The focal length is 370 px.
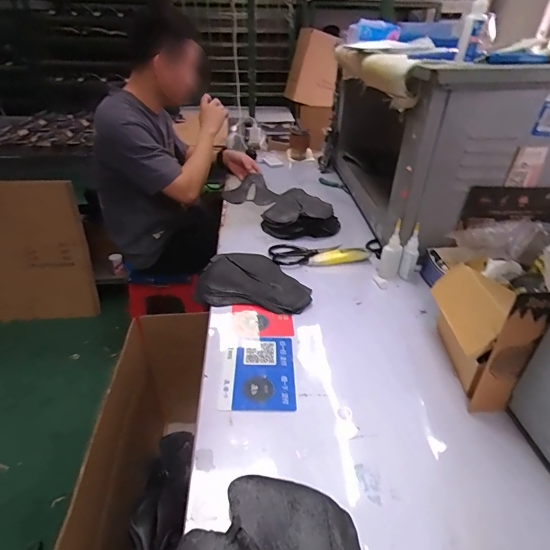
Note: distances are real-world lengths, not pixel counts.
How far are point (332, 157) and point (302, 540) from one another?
1.268 meters

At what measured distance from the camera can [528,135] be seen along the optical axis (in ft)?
2.363

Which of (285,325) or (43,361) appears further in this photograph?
(43,361)

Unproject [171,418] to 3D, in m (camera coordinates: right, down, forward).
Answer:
(-0.367, 0.510, 1.305)

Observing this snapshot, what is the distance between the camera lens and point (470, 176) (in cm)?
75.9

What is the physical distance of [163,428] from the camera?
1251 millimetres

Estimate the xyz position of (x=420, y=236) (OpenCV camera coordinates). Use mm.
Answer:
(319, -85, 814)

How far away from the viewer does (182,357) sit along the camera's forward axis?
4.075ft

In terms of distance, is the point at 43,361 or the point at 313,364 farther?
the point at 43,361

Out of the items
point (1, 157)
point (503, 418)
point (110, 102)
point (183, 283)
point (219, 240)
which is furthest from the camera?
point (1, 157)

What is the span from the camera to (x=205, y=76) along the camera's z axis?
1.217 m

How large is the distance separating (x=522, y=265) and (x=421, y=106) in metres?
0.382

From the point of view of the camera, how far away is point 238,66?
2243mm

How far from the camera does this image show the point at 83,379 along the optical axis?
1614 millimetres

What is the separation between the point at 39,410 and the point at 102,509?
860 millimetres

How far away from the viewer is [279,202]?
1.147 metres

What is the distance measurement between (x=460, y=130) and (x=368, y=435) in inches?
22.62

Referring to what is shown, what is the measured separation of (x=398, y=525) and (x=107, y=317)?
5.866 ft

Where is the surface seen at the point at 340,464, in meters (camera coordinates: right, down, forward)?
(0.086, 0.249, 0.484)

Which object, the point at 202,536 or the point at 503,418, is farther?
the point at 503,418

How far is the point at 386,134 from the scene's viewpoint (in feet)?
3.738

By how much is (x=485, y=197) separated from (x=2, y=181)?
1.954 metres

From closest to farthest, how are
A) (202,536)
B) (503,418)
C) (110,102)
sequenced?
(202,536) → (503,418) → (110,102)
